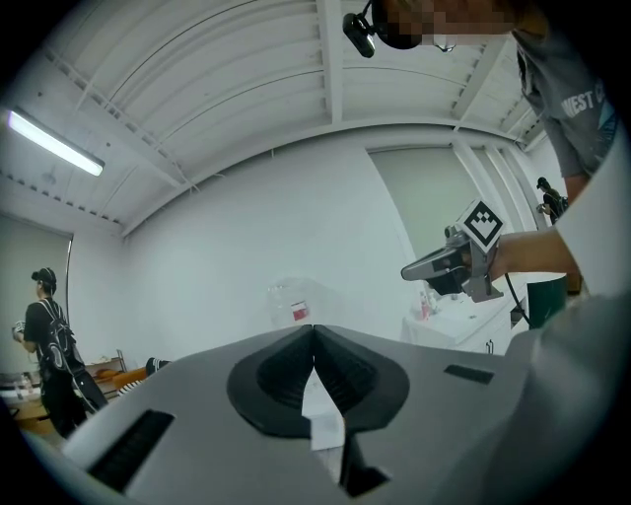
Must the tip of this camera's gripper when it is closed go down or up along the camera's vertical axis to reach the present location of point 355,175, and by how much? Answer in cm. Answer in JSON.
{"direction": "up", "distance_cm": 76.4}

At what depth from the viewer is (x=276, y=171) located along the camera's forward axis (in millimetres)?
1365

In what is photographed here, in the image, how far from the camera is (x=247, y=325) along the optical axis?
43.17 inches

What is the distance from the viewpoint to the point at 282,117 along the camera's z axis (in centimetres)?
114.5

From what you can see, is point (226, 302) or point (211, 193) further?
point (211, 193)

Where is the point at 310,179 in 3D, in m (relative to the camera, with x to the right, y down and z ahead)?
(-0.037, -0.679, 1.297)

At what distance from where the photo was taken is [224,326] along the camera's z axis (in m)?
1.115

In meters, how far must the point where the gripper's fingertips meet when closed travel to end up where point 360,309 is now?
1.042

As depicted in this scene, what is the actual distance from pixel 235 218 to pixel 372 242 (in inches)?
49.27

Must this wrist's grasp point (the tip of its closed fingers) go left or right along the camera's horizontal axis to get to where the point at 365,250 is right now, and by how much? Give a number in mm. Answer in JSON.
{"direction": "right", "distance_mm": 387}

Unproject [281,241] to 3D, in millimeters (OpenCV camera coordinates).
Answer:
(-268, -90, 1205)

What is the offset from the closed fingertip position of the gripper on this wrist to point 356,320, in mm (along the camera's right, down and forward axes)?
(303, 447, 902)

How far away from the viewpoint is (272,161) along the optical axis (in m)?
1.403

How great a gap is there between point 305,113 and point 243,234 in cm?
133.5

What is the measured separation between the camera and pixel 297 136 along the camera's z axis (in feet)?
4.065

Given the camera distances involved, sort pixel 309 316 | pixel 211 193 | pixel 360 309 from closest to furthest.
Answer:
1. pixel 309 316
2. pixel 360 309
3. pixel 211 193

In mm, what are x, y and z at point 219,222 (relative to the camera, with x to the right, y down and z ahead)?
(-949, -297, 1330)

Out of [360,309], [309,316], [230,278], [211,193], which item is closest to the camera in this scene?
[309,316]

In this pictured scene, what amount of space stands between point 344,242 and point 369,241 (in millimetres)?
195

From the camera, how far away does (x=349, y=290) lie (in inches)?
41.83

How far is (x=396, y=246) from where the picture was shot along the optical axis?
108.5 centimetres

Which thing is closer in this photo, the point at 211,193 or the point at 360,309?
the point at 360,309

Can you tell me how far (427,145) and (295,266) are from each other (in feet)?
7.245

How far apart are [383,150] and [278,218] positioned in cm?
144.1

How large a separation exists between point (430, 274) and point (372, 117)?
174.6 cm

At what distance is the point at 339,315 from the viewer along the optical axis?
1034 millimetres

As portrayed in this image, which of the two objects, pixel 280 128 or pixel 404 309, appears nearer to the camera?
pixel 404 309
